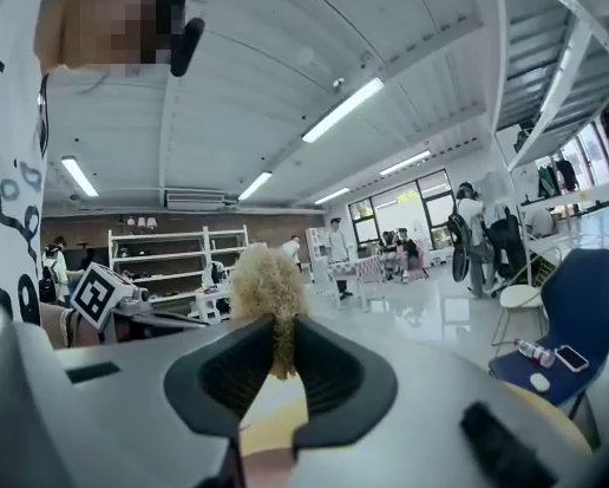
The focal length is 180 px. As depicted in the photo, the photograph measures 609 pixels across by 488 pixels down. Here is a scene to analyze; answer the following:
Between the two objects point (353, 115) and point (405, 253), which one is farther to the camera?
point (405, 253)

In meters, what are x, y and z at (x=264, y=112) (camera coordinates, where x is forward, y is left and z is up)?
(2.012, 0.508, 1.789)

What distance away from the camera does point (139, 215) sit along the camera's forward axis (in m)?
3.349

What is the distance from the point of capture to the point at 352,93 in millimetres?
1523

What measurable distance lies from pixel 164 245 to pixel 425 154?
635.0 centimetres

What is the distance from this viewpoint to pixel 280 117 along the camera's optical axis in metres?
2.177

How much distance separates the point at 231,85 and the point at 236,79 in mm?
100

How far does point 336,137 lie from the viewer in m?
2.959

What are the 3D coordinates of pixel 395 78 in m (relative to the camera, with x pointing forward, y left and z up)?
(1.488, -1.143, 1.893)

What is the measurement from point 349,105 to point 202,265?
445.3 cm

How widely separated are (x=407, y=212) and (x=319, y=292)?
362.0cm

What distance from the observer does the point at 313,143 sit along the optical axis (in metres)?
3.005

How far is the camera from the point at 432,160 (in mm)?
4300

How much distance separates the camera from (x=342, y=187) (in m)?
5.193

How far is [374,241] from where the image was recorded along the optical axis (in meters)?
5.656

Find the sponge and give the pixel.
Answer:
(266, 279)

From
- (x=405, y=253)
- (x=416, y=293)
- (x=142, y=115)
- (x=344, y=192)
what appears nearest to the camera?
(x=142, y=115)
